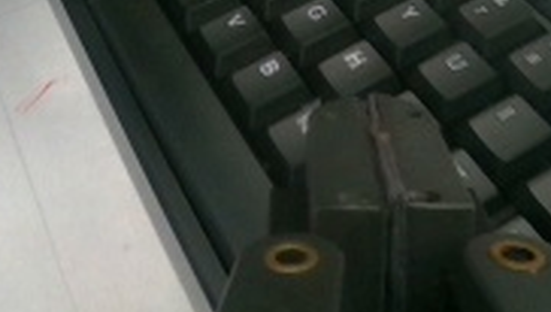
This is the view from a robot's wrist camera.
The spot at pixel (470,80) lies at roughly 14.8 cm from the camera.
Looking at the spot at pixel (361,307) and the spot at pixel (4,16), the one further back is the spot at pixel (4,16).
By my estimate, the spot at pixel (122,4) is 17.9 cm from the camera.
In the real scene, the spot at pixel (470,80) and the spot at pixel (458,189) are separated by 7.4 cm, point to point.
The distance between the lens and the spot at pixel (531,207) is 13.3 cm.
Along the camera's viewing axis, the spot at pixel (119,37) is 17.3 cm out.
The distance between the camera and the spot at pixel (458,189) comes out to 8.0 cm.
